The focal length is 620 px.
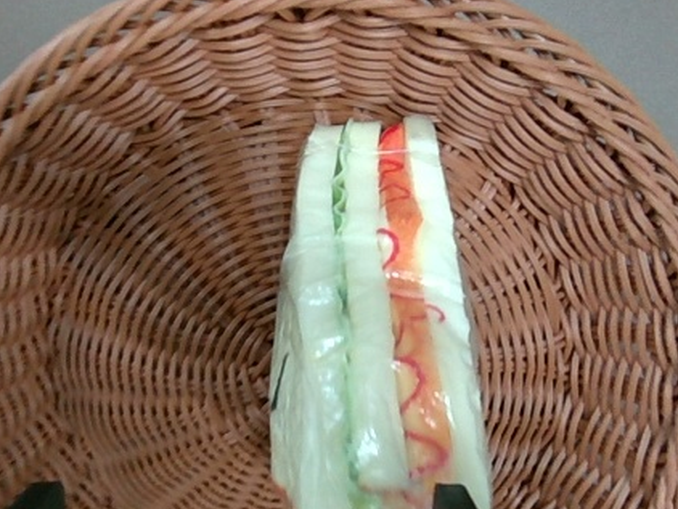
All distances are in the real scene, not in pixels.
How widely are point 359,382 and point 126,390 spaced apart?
5.16 inches

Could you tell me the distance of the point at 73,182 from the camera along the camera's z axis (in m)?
0.229

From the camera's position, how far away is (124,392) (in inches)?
10.00

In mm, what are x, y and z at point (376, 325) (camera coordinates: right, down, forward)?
(10, 20, 176)

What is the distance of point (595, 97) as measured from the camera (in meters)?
0.204

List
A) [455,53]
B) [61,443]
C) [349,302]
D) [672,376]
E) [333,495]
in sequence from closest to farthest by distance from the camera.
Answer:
[333,495], [349,302], [455,53], [672,376], [61,443]

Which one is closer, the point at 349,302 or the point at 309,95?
the point at 349,302

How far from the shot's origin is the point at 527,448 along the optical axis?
0.880 ft

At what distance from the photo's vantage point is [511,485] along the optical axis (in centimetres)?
27.1

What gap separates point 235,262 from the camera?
250 mm

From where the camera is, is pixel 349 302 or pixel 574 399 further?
pixel 574 399

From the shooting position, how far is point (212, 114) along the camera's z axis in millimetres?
237

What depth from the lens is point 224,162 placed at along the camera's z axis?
0.242 m

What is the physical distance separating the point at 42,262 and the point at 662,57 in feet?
0.841

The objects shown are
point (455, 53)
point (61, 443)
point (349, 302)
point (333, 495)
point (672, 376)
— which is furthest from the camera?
point (61, 443)

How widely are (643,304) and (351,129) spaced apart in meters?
0.123

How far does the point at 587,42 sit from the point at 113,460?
26.0cm

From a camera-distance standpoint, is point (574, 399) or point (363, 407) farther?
point (574, 399)

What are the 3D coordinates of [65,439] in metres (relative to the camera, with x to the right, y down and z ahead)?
(-0.119, 0.080, 0.258)

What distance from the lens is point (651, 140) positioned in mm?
207

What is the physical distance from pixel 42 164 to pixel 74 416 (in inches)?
4.42

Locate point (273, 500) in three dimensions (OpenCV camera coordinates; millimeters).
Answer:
(-29, 108, 265)

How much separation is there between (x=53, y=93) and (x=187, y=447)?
0.151 metres
